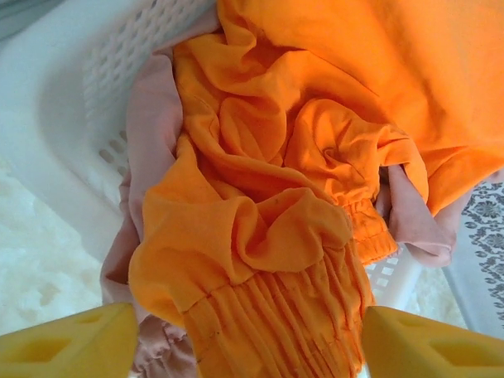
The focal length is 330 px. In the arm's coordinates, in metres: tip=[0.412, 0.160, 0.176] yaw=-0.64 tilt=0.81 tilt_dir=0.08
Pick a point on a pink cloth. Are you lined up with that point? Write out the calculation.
Pink cloth: at (165, 364)
Where the gripper would land if it went straight down: (249, 320)
Offset right in the image ≈ -0.015 m
Offset up in the image ≈ -0.017 m
Image right, in the arm's axes = (cos(yaw), sin(yaw)) = (cos(-0.64), sin(-0.64)) = (0.802, -0.597)
Image up, in the arm's axes = (-sin(yaw), cos(yaw)) = (0.597, 0.802)
Move = offset right * image right + offset up * image up = -0.015 * (0.802, -0.597) + (-0.017) * (0.597, 0.802) = (-0.022, -0.005) m
New position = tip + move = (0.412, 0.160) + (-0.022, -0.005) = (0.390, 0.155) m
Length of the move = sqrt((-0.022)^2 + (-0.005)^2) = 0.023 m
Lined up (within 0.02 m)? 0.023 >= 0.02, so no
